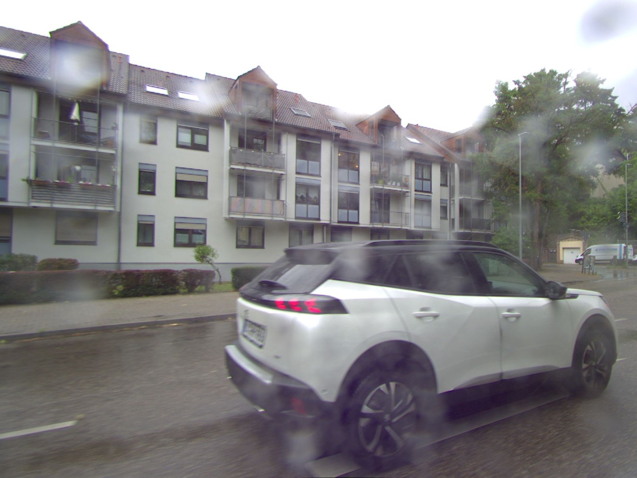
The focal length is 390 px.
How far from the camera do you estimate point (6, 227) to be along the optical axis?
64.1ft

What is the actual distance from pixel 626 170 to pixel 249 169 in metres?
51.8

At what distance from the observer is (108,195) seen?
1992cm

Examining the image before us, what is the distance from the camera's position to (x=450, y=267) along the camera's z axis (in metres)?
3.10

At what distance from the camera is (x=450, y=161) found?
107 feet

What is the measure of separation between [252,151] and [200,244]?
635 centimetres

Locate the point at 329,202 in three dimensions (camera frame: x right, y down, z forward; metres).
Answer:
(0.73, -2.27, 25.42)

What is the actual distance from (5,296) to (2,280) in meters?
0.46

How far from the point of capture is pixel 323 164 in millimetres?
25384

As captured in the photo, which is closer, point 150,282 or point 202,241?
point 150,282

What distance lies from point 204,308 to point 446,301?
8.31m

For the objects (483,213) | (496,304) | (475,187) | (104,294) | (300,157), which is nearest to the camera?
(496,304)

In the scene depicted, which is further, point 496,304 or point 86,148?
point 86,148

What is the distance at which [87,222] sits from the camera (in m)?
20.9

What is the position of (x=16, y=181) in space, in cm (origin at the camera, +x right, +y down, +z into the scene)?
(-1362, -248, 1884)

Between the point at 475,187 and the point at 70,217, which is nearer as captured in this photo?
the point at 70,217

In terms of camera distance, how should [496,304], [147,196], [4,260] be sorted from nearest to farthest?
[496,304]
[4,260]
[147,196]

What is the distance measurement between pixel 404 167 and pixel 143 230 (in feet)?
60.2

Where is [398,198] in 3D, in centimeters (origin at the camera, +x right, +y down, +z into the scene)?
(624, -298, 2990)

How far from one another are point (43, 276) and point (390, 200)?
22.9 meters

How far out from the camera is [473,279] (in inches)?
122

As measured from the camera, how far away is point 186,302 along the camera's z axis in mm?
11326

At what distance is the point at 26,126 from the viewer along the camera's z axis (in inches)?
749
